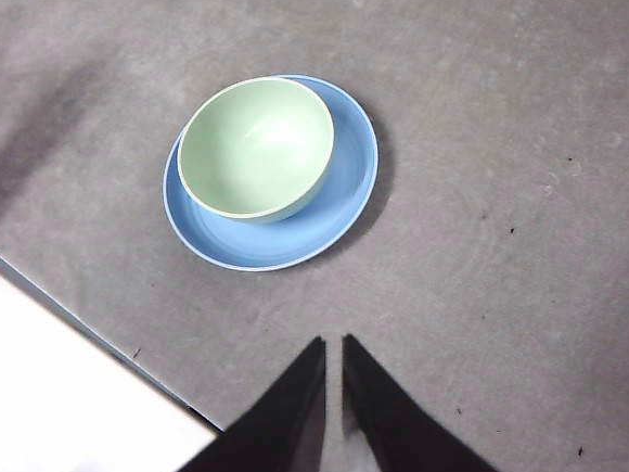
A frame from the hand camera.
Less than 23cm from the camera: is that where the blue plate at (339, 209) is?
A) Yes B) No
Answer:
B
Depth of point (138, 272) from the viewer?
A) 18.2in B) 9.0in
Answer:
A
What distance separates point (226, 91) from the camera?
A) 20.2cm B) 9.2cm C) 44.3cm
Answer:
C
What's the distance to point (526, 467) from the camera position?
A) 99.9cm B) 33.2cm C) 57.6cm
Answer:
B
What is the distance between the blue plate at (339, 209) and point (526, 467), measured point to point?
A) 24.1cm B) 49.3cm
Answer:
A
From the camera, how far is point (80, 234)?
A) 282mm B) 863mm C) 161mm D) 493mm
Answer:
D
